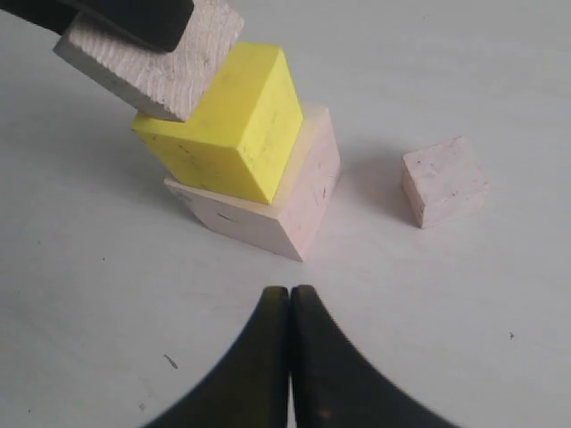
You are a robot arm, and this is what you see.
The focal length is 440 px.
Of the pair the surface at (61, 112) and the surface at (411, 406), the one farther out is the surface at (61, 112).
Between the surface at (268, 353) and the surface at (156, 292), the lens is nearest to the surface at (268, 353).
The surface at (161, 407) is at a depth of 291 mm.
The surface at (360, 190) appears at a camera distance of 325 mm.
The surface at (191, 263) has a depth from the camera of 331 mm.
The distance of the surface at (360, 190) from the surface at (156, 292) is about 169 mm.
